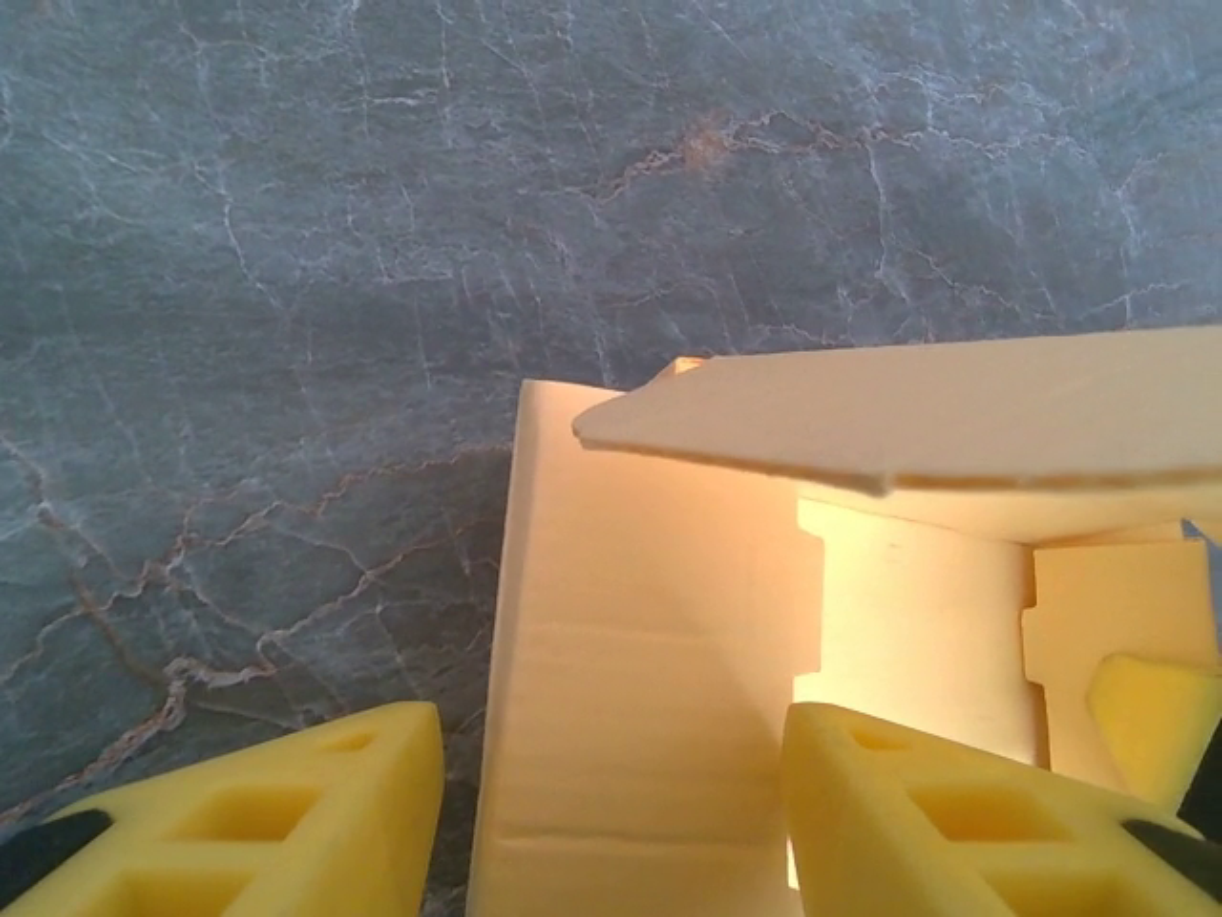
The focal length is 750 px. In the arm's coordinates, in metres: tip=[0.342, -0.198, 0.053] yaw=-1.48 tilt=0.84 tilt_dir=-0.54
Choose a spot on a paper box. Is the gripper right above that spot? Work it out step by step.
Paper box: at (745, 535)
Spot straight below the gripper: (611, 738)
Offset right in the picture ~ 0.018 m
Offset up in the picture ~ 0.025 m
Picture right, in the arm's axes = (cos(yaw), sin(yaw)) = (cos(-1.48), sin(-1.48)) = (0.091, -0.996)
Picture up, in the arm's axes = (-sin(yaw), cos(yaw)) = (0.996, 0.091)
Move = offset right * picture right + offset up * picture up = 0.018 * (0.091, -0.996) + 0.025 * (0.996, 0.091) = (0.027, -0.016) m
Target = tip + move = (0.342, -0.198) + (0.027, -0.016) = (0.369, -0.214) m
Length of the move = sqrt(0.027**2 + (-0.016)**2) = 0.031 m
Lined up (within 0.02 m)? 0.031 >= 0.02, so no
